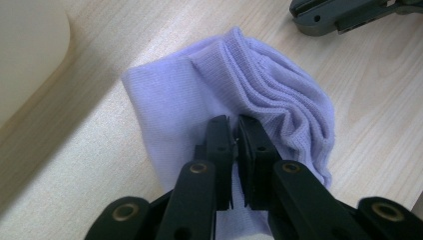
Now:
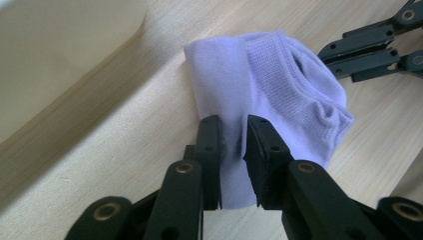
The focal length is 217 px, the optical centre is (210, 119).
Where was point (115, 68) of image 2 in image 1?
[49, 105]
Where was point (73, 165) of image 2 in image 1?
[13, 224]
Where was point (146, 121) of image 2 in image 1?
[94, 160]
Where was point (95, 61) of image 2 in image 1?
[14, 104]
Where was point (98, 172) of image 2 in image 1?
[45, 227]
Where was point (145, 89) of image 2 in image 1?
[88, 123]
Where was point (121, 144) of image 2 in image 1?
[68, 191]
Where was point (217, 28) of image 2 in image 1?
[168, 36]
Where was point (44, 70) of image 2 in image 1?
out of view
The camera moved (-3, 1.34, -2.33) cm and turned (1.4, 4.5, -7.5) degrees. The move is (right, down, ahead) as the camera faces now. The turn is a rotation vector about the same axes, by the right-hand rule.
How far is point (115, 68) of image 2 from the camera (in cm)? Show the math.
Match in image 1: (49, 105)
Lens distortion: small
With the camera's turn undone = (49, 105) rotated by (-1.4, -4.5, 7.5) degrees = (25, 86)
Parallax in x = 25 - 115 = -90 px
Pixels from centre = 25 - 210 = -185 px
Depth = (focal length * move right - pixels from centre * move ahead) / parallax = (217 * (-3) - (-185) * (-2.33)) / (-90) = (-651 - 431.05) / (-90) = -1082.05 / (-90) = 12.0 cm
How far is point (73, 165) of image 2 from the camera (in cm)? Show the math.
Match in image 1: (13, 224)
Lens distortion: small
With the camera's turn undone = (13, 224) rotated by (-1.4, -4.5, 7.5) degrees = (-37, 209)
Parallax in x = -37 - 73 = -110 px
Pixels from centre = -37 - 210 = -247 px
Depth = (focal length * move right - pixels from centre * move ahead) / parallax = (217 * (-3) - (-247) * (-2.33)) / (-110) = (-651 - 575.51) / (-110) = -1226.51 / (-110) = 11.2 cm
